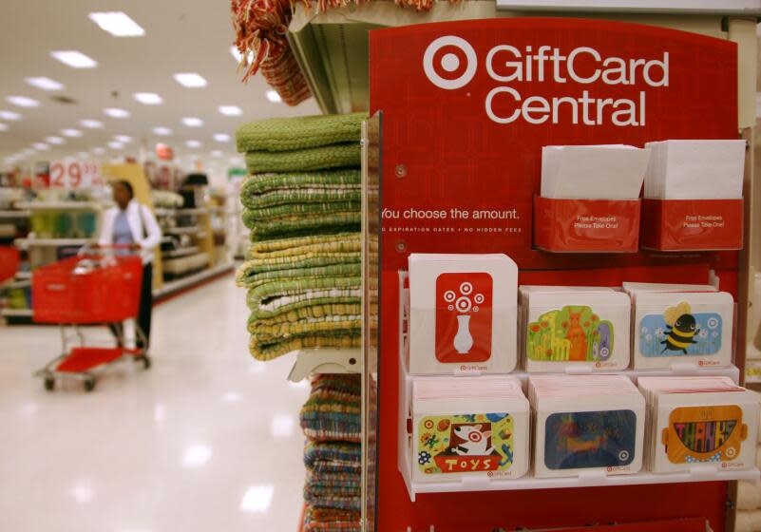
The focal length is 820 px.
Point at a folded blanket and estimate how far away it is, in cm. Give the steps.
Location: (299, 132)
Opposite edges: (236, 139), (361, 125)
Apparent size = √((361 - 236)² + (139 - 125)²) = 126 px
Real size ≈ 15.5 cm
Distance from the camera = focal length × real size / apparent size = 820 × 15.5 / 126 = 100.9 cm
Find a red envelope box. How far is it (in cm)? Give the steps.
Location: (586, 225)
Opposite edges: (534, 223), (638, 227)
Apparent size = √((638 - 534)² + (227 - 223)²) = 104 px
Real size ≈ 10.8 cm
Distance from the camera = focal length × real size / apparent size = 820 × 10.8 / 104 = 85.2 cm
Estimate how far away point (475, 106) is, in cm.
88.8
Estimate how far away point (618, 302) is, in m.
0.850
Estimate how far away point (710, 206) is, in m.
0.853
